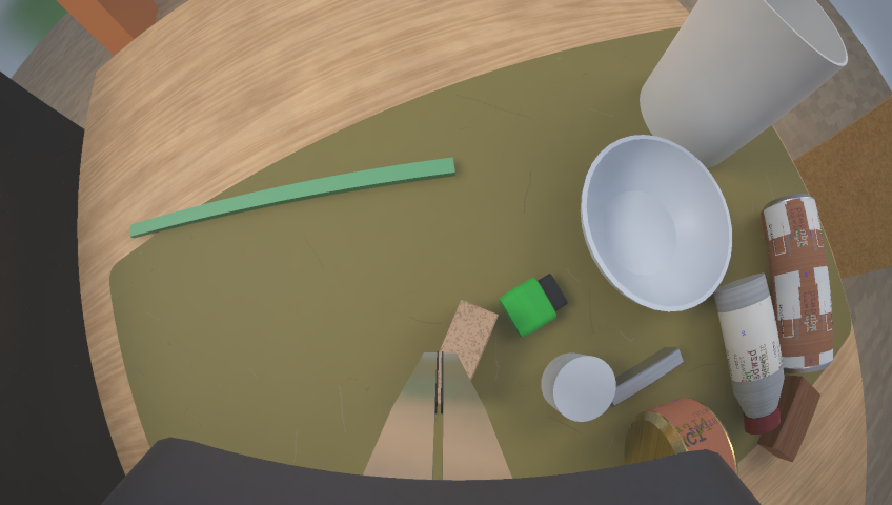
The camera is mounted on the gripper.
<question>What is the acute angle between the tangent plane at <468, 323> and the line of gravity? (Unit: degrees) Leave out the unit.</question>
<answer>90</answer>
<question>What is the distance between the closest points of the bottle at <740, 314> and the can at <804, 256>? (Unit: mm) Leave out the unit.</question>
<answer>9</answer>
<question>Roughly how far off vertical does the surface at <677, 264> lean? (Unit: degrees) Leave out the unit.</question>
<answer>53</answer>
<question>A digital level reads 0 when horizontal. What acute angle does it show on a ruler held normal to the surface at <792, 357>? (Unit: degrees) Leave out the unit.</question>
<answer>13</answer>
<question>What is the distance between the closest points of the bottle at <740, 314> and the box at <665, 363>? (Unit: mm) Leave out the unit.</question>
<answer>42</answer>
